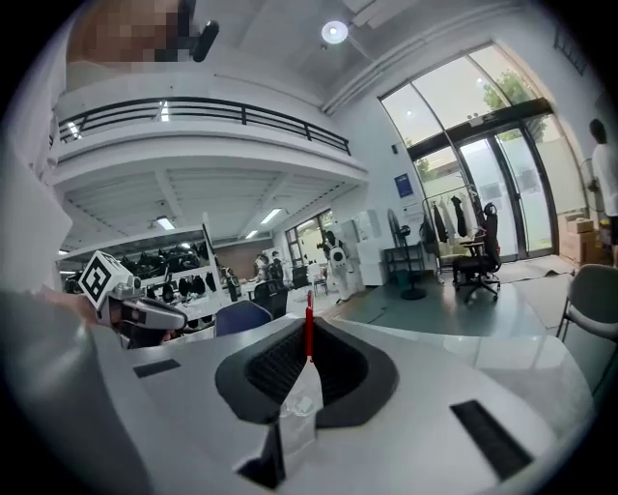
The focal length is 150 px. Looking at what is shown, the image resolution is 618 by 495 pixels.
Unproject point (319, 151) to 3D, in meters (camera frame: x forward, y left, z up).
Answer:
(2.132, -0.157, 1.552)

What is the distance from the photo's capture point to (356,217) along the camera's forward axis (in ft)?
10.32

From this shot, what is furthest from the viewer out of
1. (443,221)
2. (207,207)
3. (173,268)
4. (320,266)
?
(320,266)

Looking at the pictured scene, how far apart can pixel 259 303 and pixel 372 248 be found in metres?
2.31

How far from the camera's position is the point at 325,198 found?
4.05 meters

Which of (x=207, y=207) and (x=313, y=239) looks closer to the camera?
(x=207, y=207)

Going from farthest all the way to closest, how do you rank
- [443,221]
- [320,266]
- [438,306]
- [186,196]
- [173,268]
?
[320,266] → [186,196] → [443,221] → [438,306] → [173,268]

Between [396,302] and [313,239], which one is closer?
[396,302]

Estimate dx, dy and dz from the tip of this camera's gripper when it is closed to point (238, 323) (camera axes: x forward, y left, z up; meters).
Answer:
(0.839, 0.518, -0.509)

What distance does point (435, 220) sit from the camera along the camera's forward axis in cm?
208.9

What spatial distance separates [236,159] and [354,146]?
291.5 cm

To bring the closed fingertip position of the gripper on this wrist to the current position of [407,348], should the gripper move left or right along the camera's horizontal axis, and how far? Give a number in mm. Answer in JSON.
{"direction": "right", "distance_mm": 290}

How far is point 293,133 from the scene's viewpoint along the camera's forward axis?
7.462ft

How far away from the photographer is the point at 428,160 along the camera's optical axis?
7.070 feet

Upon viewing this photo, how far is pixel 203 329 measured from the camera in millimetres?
1527

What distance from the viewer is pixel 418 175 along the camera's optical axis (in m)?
2.35

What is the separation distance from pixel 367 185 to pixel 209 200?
3475mm

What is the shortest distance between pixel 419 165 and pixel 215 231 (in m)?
5.68

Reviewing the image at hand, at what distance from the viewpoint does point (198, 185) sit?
79.21 inches

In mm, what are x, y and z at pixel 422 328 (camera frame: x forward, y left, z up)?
(1180, -1167, -840)

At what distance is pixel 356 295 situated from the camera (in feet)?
9.29

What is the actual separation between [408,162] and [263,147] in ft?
8.76

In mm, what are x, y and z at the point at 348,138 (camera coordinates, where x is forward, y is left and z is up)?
(3173, -981, 2751)

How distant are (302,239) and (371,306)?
347.1 centimetres

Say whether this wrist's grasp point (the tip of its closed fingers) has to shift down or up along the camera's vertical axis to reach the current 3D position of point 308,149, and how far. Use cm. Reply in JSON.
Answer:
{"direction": "up", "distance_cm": 154.9}

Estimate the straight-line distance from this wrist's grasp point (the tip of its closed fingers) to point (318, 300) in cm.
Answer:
361.2

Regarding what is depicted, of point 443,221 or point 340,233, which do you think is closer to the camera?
point 443,221
